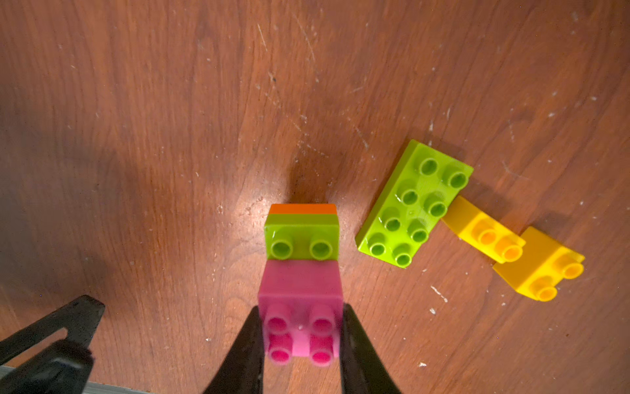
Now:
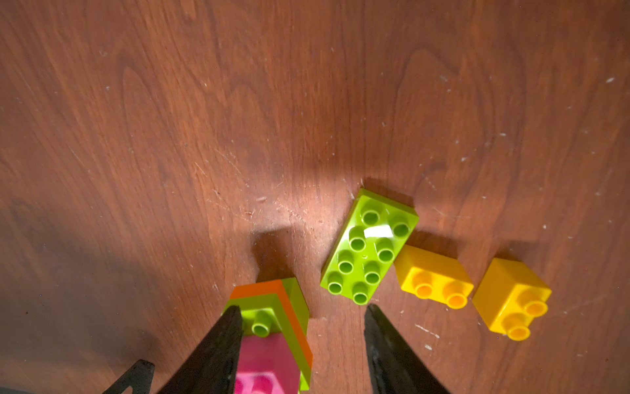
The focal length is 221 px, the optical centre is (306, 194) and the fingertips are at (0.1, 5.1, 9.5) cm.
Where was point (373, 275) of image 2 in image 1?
[421, 233]
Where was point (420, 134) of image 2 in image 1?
[526, 74]
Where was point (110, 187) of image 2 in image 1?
[105, 23]
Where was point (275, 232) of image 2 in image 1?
[327, 152]
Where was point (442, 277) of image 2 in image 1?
[503, 228]
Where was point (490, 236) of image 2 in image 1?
[536, 203]
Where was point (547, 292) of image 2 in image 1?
[581, 258]
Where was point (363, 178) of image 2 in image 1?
[451, 108]
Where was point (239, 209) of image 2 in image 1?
[292, 109]
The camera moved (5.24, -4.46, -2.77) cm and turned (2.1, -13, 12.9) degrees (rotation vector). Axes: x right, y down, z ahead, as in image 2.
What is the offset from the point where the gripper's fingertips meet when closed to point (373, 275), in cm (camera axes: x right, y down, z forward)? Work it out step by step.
Same point in image 1: (421, 233)
Lens distortion: small
With the camera's turn undone = (421, 233) rotated by (-2.1, 13, -12.9) degrees = (504, 211)
Disparity in x = 504 − 373 = 131 px
Pixels from centre = 504 − 306 = 198 px
Depth = (focal length × move right − pixels from centre × move ahead) / disparity = (221 × 5.24 − 198 × (-2.77)) / 131 = (1158.04 − (-548.46)) / 131 = 1706.5 / 131 = 13.0 cm
Right of the camera ≈ 4.0 cm
Down from the camera ≈ 4.5 cm
From the fingertips = (right, down, depth) − fingertips = (4.0, 4.5, 13.0) − (0.1, 5.1, 9.5) = (3.9, -0.6, 3.5) cm
Between the fingers? no
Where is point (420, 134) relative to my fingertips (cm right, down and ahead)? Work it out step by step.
Same point in image 1: (526, 74)
Lens distortion: small
With the camera's turn undone = (526, 74) rotated by (-2.1, 13, -12.9) degrees = (601, -14)
Disparity in x = 601 − 420 = 181 px
Pixels from centre = 601 − 306 = 295 px
Depth = (focal length × move right − pixels from centre × move ahead) / disparity = (221 × 5.24 − 295 × (-2.77)) / 181 = (1158.04 − (-817.15)) / 181 = 1975.19 / 181 = 10.9 cm
Right of the camera ≈ 5.6 cm
Down from the camera ≈ -2.7 cm
From the fingertips = (right, down, depth) − fingertips = (5.6, -2.7, 10.9) − (0.1, 5.1, 9.5) = (5.5, -7.8, 1.4) cm
Between the fingers? no
